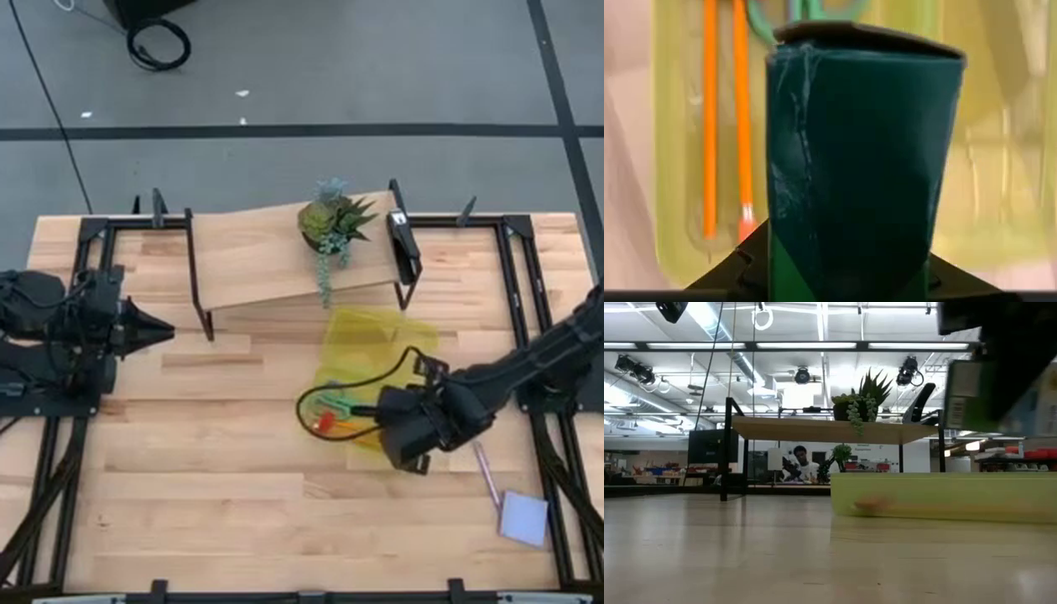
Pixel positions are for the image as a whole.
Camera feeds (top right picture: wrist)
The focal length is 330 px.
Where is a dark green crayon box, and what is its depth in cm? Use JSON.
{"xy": [860, 152], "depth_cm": 5.2}
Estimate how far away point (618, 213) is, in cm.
19.3
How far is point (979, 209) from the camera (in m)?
0.229
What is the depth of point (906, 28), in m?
0.208
